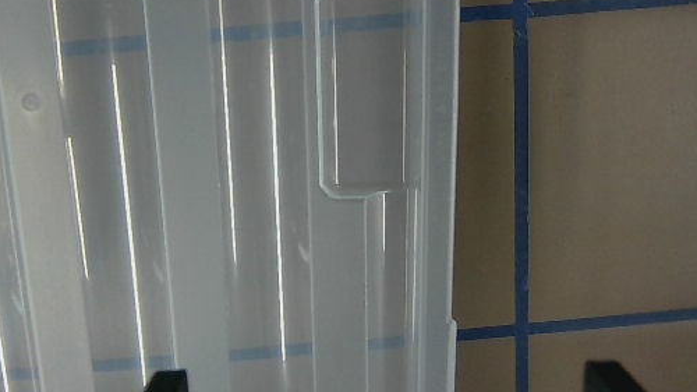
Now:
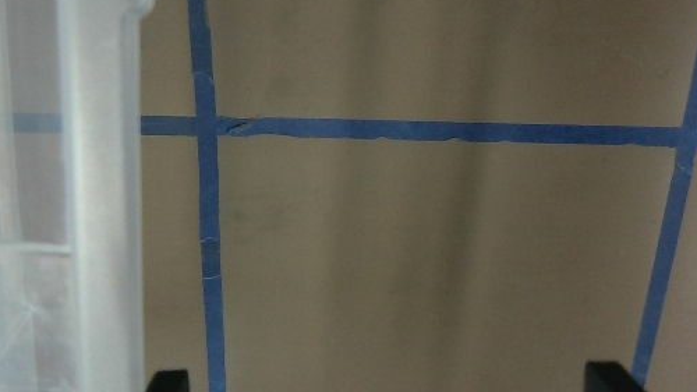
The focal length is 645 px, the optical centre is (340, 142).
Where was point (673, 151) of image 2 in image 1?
[511, 22]
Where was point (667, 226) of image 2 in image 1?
[518, 82]
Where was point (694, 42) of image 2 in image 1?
out of view
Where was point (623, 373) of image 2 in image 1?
on the gripper
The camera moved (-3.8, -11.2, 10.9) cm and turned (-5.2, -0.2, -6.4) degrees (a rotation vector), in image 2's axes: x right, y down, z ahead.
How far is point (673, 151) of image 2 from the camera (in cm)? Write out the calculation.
Match in image 1: (511, 22)
Lens distortion: small
With the camera's turn undone = (511, 22) rotated by (5.2, 0.2, 6.4) degrees = (533, -19)
Shift in y = -19 - 151 = -170 px
Pixels from centre = -19 - 142 = -161 px
Depth = (focal length * move down - pixels from centre * move ahead) / shift = (645 * (-11.2) - (-161) * 10.9) / (-170) = (-7224 - (-1754.9)) / (-170) = -5469.1 / (-170) = 32.2 cm
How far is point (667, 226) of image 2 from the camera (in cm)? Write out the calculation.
Match in image 1: (518, 82)
Lens distortion: small
With the camera's turn undone = (518, 82) rotated by (5.2, 0.2, 6.4) degrees = (531, 43)
Shift in y = 43 - 226 = -183 px
Pixels from centre = 43 - 142 = -99 px
Depth = (focal length * move down - pixels from centre * move ahead) / shift = (645 * (-11.2) - (-99) * 10.9) / (-183) = (-7224 - (-1079.1)) / (-183) = -6144.9 / (-183) = 33.6 cm
